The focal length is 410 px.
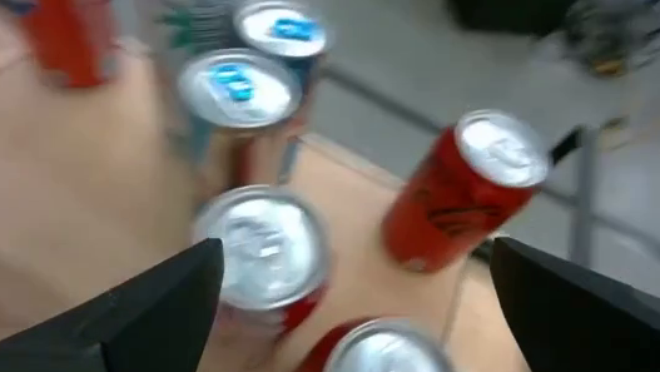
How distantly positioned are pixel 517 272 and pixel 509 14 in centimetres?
241.5

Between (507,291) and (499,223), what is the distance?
15.2 cm

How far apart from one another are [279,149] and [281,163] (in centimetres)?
2.2

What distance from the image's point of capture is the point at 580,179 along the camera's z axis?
21.8 cm

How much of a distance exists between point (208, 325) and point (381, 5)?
7.411 feet

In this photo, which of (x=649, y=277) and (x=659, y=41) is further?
(x=659, y=41)

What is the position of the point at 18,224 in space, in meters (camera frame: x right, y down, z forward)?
(-0.203, 0.025, 0.261)

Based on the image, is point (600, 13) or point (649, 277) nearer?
point (649, 277)

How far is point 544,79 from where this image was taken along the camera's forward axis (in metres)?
2.127

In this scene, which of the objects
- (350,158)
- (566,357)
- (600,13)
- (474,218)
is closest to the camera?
(566,357)

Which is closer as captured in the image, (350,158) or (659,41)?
(350,158)

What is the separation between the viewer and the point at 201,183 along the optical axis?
223 mm

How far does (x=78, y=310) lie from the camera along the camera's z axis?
0.067 metres

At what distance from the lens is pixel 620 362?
2.62 inches

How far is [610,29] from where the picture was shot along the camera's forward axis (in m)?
2.562

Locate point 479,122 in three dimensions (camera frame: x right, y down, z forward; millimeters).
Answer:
(87, -37, 240)

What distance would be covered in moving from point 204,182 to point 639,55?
3.075 m

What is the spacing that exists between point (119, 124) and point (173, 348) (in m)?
0.286

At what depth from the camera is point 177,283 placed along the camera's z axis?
0.079 m

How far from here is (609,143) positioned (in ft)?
6.465

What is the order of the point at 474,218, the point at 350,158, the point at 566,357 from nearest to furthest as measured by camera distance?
the point at 566,357, the point at 474,218, the point at 350,158

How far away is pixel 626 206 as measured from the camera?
5.761 feet

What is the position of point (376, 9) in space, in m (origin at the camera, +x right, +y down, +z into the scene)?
(0.236, -0.901, 2.086)
